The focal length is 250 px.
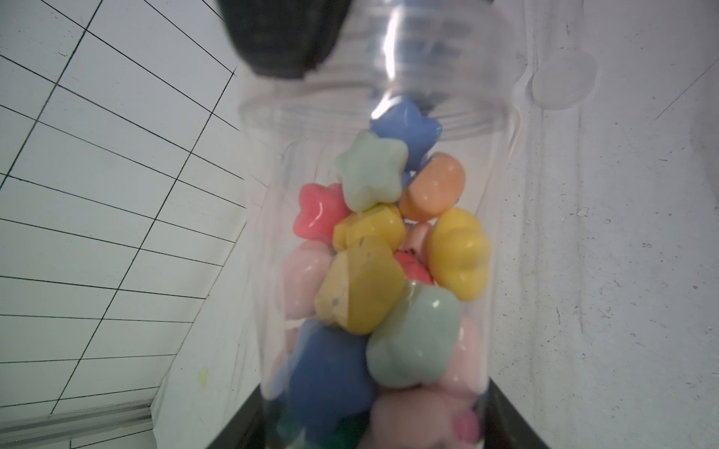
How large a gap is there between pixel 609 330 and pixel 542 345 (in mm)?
48

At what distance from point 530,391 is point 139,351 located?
2.231 feet

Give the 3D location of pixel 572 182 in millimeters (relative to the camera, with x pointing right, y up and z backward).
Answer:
(187, 39, -237)

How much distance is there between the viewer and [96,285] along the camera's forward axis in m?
0.43

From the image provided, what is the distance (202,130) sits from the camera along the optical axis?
45.4cm

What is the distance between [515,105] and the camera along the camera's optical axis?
0.28 m

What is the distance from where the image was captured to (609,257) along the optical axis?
0.683 feet

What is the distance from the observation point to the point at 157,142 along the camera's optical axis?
41.6cm

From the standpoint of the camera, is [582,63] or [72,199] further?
[72,199]

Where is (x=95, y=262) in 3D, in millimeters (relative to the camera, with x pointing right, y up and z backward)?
(-458, -57, -417)

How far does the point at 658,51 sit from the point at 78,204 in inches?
28.74

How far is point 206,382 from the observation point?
0.43 metres

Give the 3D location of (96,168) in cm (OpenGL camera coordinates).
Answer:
(-41.5, 8.0, -38.0)

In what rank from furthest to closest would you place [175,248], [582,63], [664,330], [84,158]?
[175,248] > [84,158] > [582,63] > [664,330]

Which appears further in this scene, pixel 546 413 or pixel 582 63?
pixel 582 63

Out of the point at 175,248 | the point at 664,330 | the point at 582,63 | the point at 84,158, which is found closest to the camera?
the point at 664,330

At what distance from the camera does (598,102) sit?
24.4cm

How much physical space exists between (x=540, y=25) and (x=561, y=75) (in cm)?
7.8

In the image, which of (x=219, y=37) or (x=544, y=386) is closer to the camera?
(x=544, y=386)

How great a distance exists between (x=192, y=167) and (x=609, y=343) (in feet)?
1.98

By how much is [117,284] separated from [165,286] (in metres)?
0.07

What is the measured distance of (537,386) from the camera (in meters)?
0.21

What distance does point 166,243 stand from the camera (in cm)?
47.5
